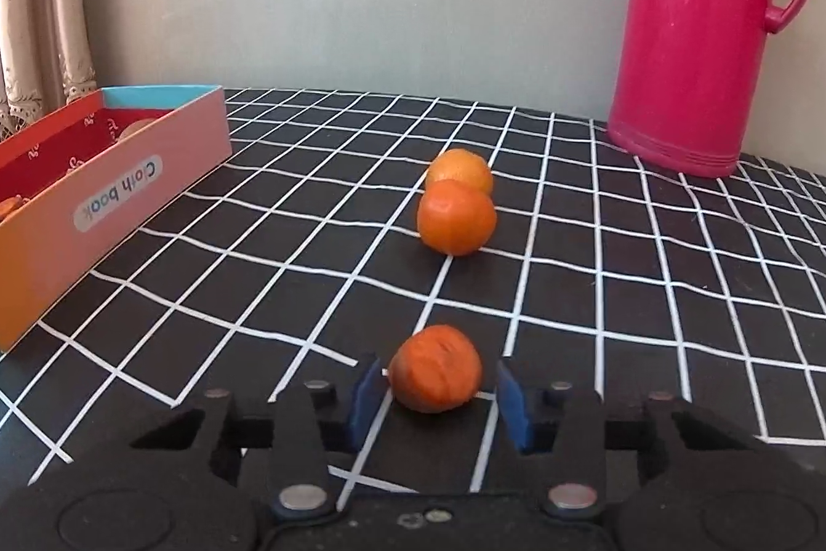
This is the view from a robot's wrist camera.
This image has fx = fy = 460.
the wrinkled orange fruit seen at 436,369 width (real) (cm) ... 3.2
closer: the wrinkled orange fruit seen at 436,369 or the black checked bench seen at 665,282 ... wrinkled orange fruit
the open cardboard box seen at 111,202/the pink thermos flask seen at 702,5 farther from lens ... pink thermos flask
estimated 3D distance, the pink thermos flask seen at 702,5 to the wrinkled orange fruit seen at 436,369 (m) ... 0.329
